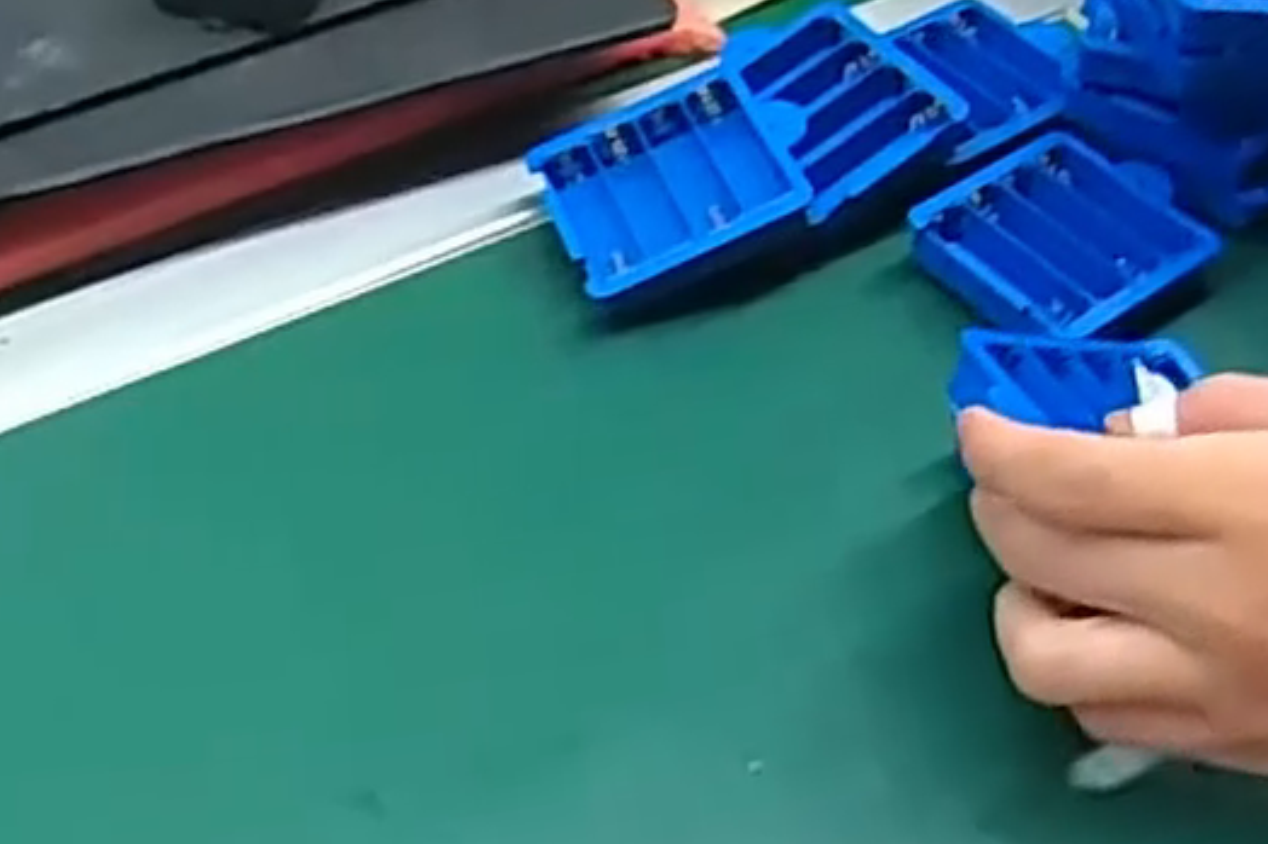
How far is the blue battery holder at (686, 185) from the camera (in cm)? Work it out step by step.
Edge pixels: (559, 240), (781, 137)
Actual size ≈ 7.3 cm
Size in the image = √((781 - 559)² + (240 - 137)²) = 245 px
Focal length ≈ 1690 px
Depth = focal length · actual size / size in the image = 1690 · 7.3 / 245 = 50.4 cm
